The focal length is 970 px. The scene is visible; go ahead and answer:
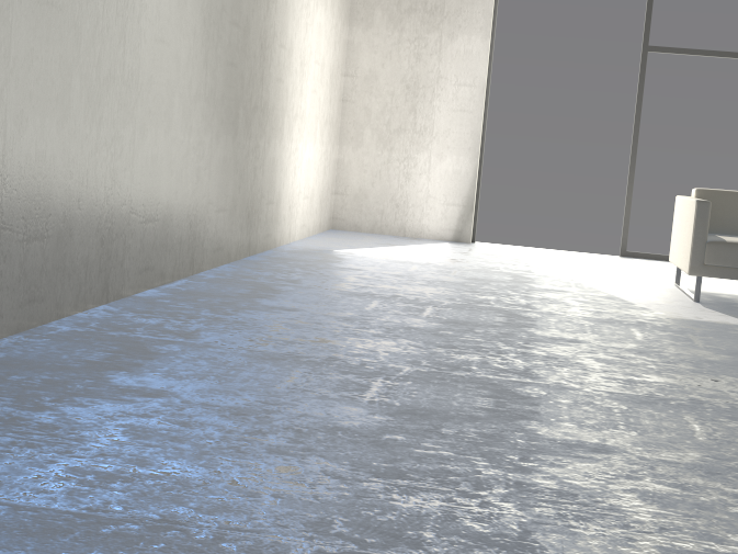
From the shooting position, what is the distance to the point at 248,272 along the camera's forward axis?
5.23 m

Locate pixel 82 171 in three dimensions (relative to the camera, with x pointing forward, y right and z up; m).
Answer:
(3.62, -1.05, 0.39)

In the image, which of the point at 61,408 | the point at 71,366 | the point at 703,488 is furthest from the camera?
the point at 71,366

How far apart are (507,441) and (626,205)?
5912 mm

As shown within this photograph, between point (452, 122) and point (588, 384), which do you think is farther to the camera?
point (452, 122)

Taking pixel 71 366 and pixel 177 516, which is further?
pixel 71 366

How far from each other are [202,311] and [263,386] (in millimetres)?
1199

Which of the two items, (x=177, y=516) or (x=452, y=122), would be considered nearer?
(x=177, y=516)

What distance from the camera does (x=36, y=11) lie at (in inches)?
124

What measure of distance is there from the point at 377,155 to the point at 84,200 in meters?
4.70

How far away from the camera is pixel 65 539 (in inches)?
67.9

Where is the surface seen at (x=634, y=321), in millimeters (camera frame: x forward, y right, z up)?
(4655, 1279, -217)

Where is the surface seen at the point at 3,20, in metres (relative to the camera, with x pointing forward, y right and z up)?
(2.98, -1.11, 0.78)

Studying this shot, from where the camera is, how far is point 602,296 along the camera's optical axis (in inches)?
216

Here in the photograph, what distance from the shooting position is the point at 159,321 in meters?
3.69

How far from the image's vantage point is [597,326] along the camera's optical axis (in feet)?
14.5

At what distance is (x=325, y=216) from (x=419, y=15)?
1.84m

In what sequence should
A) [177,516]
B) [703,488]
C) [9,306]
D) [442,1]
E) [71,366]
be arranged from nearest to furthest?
1. [177,516]
2. [703,488]
3. [71,366]
4. [9,306]
5. [442,1]

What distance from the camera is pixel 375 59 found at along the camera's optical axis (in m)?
8.09

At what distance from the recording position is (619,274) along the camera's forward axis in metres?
6.70

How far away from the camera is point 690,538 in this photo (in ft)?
6.39

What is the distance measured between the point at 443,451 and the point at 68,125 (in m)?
1.91

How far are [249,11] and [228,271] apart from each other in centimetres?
146
